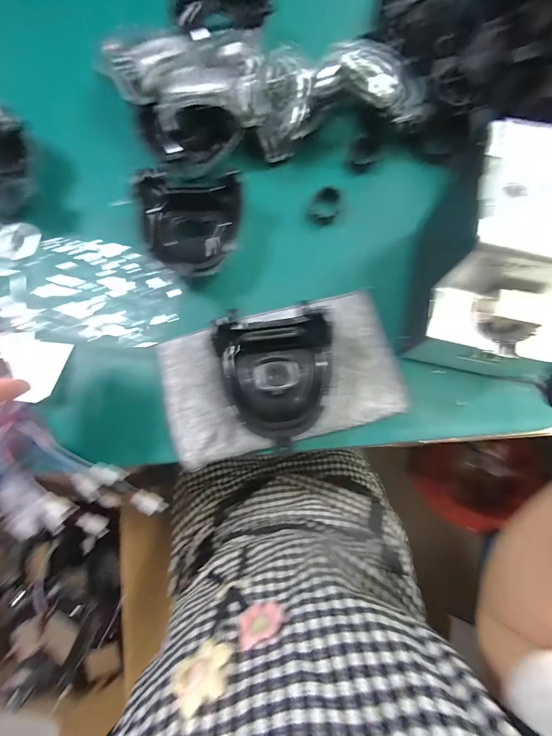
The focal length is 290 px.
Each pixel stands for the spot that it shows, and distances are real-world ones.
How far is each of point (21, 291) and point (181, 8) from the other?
457mm

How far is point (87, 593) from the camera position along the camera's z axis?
68.1 centimetres

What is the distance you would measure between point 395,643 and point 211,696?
0.431ft

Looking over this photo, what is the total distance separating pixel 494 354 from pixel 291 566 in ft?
0.964

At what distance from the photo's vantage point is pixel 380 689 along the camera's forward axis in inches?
7.19

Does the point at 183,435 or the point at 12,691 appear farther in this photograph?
the point at 12,691

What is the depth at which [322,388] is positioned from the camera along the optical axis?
30.0 cm

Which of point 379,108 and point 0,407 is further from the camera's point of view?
point 379,108

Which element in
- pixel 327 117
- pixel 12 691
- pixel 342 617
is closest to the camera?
pixel 342 617

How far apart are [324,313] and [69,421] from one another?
0.318m

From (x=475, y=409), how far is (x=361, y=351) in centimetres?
14.1

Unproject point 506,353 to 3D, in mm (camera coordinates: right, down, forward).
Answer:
(217, -14, 272)

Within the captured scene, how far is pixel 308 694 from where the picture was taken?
0.598 ft

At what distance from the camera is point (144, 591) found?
1.826 feet

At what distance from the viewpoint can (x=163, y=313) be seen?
36.7 centimetres

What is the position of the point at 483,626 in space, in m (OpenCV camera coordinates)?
(0.185, 0.230, 0.257)

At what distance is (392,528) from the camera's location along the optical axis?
0.478m

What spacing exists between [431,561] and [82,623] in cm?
84.5

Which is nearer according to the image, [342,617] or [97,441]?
[342,617]

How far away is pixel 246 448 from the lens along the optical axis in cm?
32.1

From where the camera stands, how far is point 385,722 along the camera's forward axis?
16.9 centimetres

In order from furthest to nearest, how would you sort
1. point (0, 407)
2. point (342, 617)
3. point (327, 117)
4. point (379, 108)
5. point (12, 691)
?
point (12, 691)
point (327, 117)
point (379, 108)
point (0, 407)
point (342, 617)

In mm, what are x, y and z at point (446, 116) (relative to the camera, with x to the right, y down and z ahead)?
(226, -333, 382)
